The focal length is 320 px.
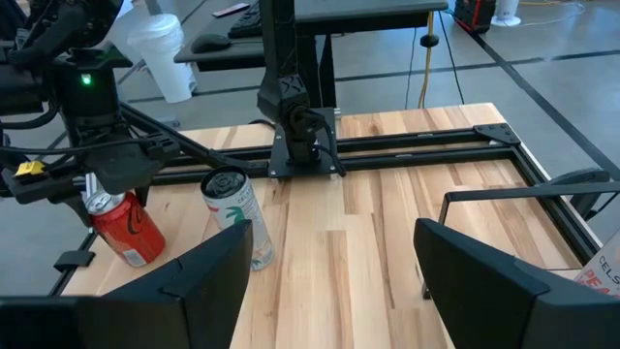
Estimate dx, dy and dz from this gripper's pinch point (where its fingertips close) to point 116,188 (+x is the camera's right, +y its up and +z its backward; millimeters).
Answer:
(-213, 6, -220)

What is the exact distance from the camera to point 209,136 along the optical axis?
2.404 ft

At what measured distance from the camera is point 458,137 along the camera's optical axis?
591 mm

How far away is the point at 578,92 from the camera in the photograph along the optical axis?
2.158m

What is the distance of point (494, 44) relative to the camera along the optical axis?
9.451 feet

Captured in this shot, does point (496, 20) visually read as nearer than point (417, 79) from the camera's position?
No

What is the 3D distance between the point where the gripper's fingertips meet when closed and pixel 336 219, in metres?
0.398

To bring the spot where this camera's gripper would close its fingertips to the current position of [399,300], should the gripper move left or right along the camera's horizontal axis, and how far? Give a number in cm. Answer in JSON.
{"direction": "right", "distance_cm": 10.5}

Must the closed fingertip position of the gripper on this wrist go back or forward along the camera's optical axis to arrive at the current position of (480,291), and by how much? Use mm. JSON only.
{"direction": "back", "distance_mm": 37}

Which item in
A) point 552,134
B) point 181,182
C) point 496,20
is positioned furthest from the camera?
point 496,20

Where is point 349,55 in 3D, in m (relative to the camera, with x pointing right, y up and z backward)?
(0.406, 1.195, -3.083)

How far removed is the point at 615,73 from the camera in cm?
227.2

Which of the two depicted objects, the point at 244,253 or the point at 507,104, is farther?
the point at 507,104

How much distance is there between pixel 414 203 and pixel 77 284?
54.3cm

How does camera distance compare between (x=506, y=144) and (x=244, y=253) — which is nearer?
(x=244, y=253)

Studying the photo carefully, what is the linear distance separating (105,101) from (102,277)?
0.299 meters

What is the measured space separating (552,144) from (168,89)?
9.623ft

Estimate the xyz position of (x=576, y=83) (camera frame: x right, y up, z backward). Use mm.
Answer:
(1945, 672, -2240)

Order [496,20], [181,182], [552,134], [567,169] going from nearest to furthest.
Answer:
[181,182], [567,169], [552,134], [496,20]

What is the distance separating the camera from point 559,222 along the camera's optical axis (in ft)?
1.423

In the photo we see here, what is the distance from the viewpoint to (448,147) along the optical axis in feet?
1.932

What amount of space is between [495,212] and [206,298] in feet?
1.665

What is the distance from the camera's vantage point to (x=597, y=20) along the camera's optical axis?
2.951 metres

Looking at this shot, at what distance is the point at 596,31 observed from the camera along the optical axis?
9.199 ft

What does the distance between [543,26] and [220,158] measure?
148.05 inches

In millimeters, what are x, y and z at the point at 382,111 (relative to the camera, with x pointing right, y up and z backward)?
(542, 481, -2290)

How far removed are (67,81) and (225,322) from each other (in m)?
0.338
